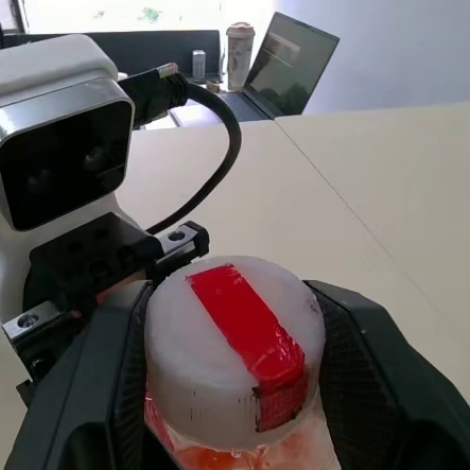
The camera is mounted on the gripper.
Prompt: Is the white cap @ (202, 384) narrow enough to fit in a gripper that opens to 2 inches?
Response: Yes

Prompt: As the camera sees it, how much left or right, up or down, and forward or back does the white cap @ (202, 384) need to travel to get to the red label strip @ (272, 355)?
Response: Right 0.5 inches, up 0.2 inches and forward 0.1 inches

